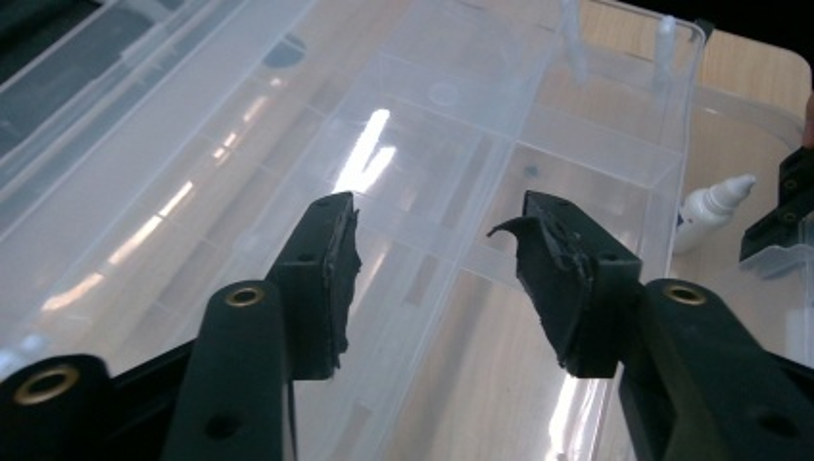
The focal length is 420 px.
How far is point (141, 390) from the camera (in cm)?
6.5
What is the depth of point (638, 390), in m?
0.074
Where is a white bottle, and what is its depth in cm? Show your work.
Pixel: (711, 204)
Edges: (676, 232), (751, 175)
Size in the image = sqrt((751 - 676)^2 + (232 - 175)^2) = 94 px
True size: about 6.2 cm
Distance = focal length * true size / size in the image = 420 * 6.2 / 94 = 27.7 cm
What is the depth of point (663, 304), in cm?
6.9
